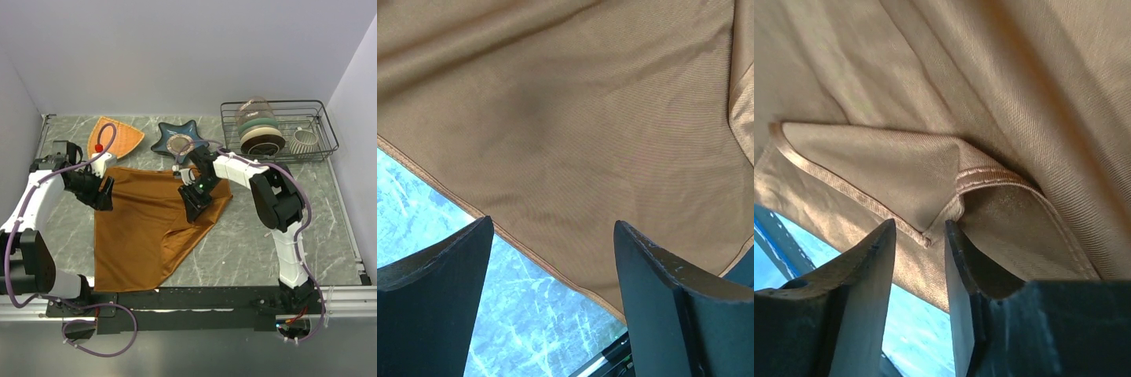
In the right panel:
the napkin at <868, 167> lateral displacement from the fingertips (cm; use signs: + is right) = -3
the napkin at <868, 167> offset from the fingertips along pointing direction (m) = 0.04
